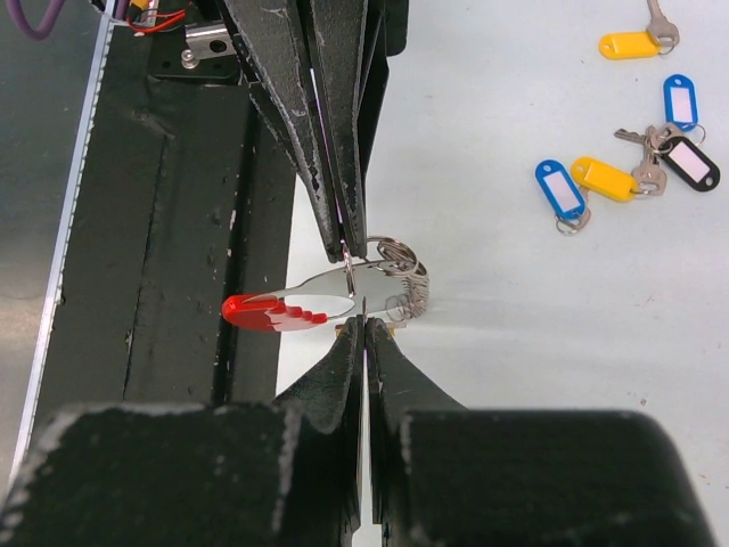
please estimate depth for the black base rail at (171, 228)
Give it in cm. approximately 32.2 centimetres
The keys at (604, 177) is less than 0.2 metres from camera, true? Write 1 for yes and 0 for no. 0
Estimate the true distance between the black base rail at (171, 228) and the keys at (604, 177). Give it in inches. approximately 12.4 inches
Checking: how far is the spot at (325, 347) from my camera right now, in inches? approximately 12.2 inches
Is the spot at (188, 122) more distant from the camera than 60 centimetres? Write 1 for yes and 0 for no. 0
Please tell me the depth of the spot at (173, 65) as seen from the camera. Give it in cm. approximately 34.3 centimetres
